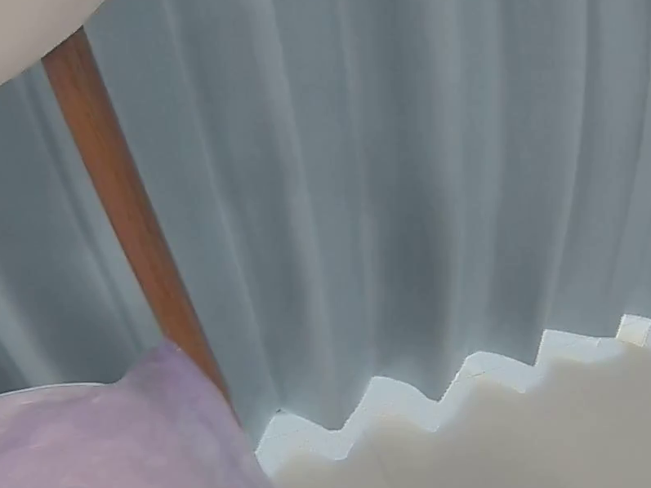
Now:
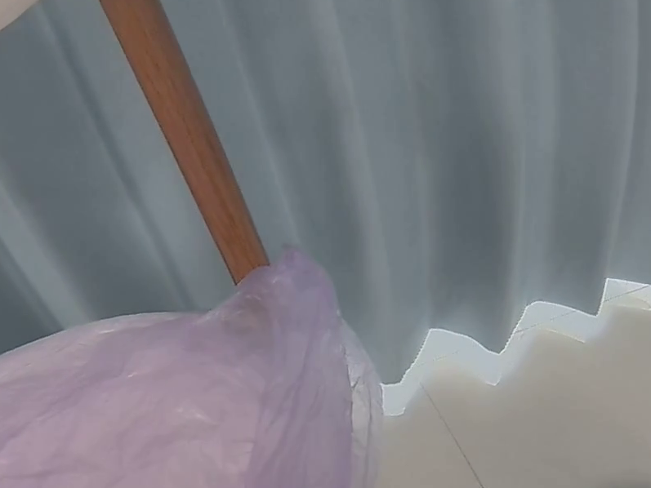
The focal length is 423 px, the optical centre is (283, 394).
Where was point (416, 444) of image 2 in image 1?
out of view
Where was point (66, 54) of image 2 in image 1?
[34, 103]
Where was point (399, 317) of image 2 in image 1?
[341, 367]
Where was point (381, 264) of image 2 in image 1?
[322, 319]
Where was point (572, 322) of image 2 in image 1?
[510, 373]
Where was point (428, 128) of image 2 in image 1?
[375, 190]
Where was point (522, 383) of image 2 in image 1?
[460, 431]
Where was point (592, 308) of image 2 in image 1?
[530, 359]
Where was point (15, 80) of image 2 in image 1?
out of view
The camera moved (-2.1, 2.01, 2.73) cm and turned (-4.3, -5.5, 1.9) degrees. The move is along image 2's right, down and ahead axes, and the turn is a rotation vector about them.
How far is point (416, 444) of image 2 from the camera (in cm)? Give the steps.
Match in image 1: out of view, so can't triangulate
Depth by eye ≈ 63.8 cm
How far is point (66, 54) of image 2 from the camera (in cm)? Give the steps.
Match in image 1: (34, 103)
Lens distortion: too large to triangulate
Depth by eye ≈ 34.5 cm
